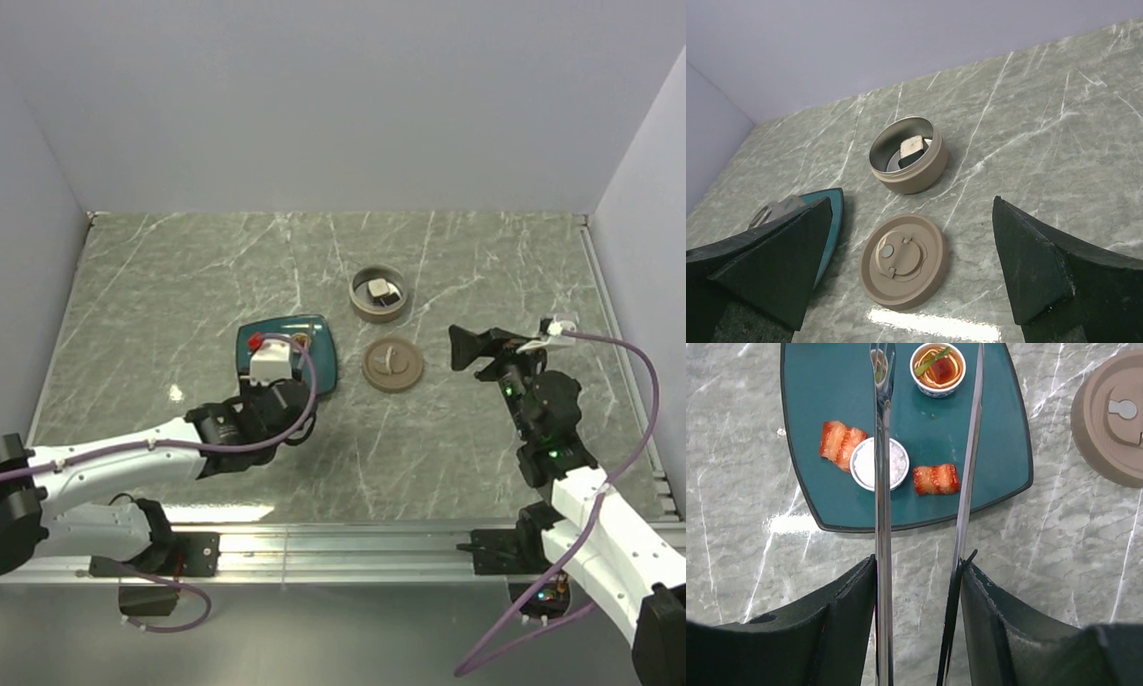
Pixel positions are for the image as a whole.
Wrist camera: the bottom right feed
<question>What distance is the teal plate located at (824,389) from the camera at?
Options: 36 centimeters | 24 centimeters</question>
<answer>24 centimeters</answer>
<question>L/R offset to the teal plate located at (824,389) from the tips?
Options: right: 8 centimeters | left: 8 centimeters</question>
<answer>left: 8 centimeters</answer>
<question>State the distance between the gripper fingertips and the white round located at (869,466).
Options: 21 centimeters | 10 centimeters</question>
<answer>10 centimeters</answer>
